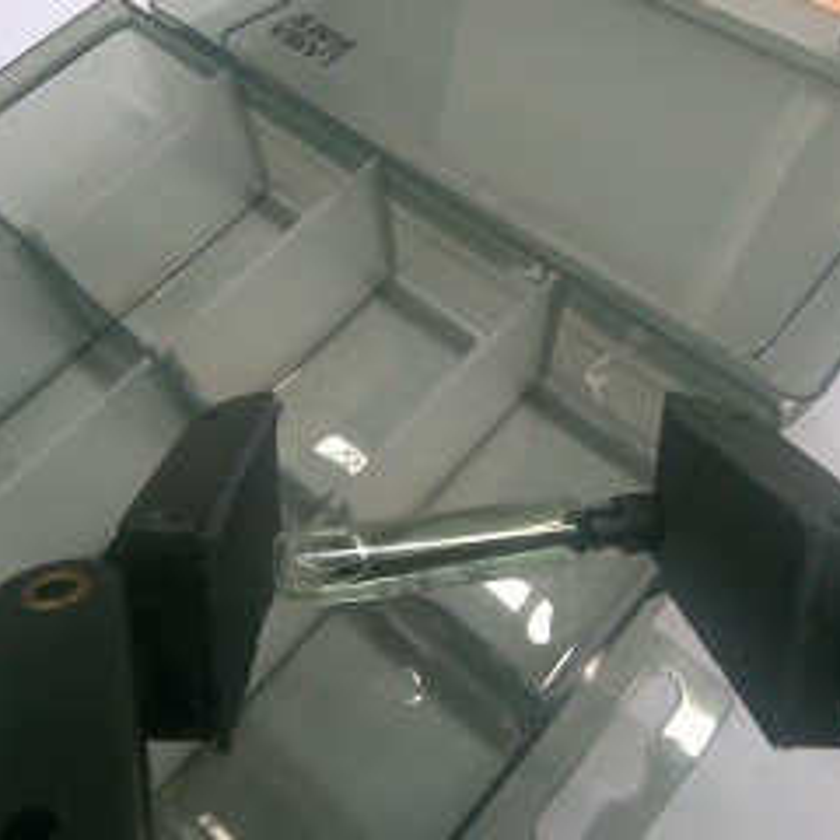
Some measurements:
Operator: How long is the small slim tube seen at (386, 558) in actual size? Tell me briefly.
Robot: 33 millimeters.
Operator: What is the distance between the camera and the small slim tube seen at (386, 558)? Tell me briefly.
Robot: I'd estimate 83 millimeters.
